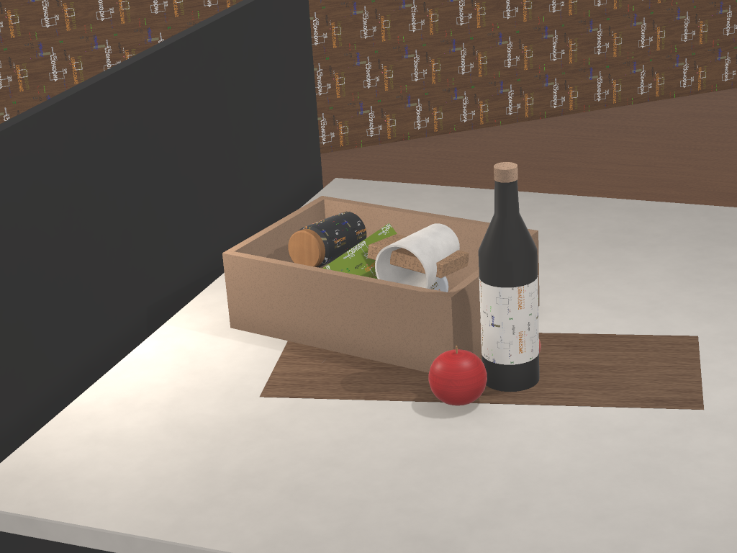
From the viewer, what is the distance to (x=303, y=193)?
267.3 cm

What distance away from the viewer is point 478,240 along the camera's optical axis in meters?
2.138

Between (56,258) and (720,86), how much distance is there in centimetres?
409.6

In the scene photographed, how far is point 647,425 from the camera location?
179.2cm

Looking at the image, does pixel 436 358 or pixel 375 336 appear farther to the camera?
pixel 375 336

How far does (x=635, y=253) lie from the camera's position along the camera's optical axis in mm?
2300

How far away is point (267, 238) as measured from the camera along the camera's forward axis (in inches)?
84.79

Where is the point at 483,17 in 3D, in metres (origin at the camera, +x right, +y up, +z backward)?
(0.411, 0.927, -5.151)

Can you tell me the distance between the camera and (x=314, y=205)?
7.377ft

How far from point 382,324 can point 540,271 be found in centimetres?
38.5

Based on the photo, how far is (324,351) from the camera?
2041 mm

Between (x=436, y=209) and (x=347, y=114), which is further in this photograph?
(x=347, y=114)

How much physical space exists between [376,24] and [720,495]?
3604 millimetres

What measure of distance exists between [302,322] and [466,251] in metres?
0.283

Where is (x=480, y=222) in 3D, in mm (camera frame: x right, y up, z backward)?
(166, 80, -2132)

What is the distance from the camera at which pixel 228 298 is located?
211.1cm

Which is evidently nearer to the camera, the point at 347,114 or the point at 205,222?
the point at 205,222
